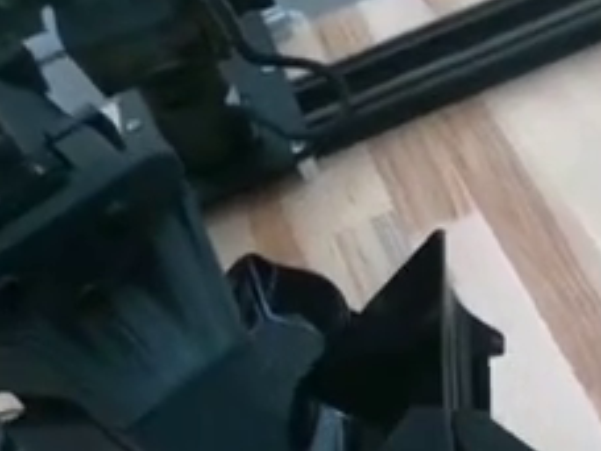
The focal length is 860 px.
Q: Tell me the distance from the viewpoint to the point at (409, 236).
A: 49.1 cm or so.
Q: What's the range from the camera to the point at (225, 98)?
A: Maybe 55.4 cm.
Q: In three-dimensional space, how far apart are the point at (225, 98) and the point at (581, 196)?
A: About 23.0 cm.
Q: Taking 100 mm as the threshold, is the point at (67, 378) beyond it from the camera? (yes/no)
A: yes
